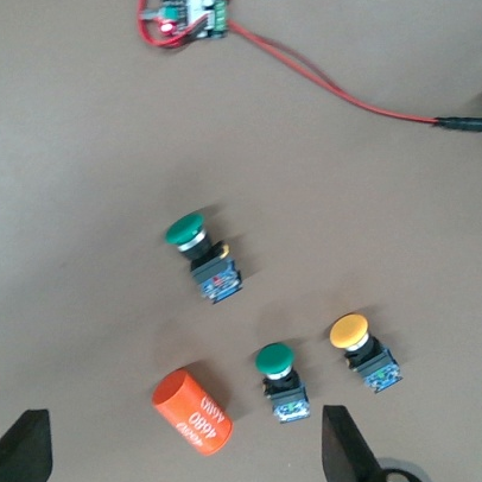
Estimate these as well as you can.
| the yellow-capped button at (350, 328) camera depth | 44 cm. |
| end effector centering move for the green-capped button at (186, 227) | 2 cm to the left, 6 cm up. |
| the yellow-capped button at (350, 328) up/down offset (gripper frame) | 4 cm down. |
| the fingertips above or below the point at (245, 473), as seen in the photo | Above. |
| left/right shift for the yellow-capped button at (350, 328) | 14 cm to the right. |
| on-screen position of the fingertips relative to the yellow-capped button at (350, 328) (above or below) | Below. |
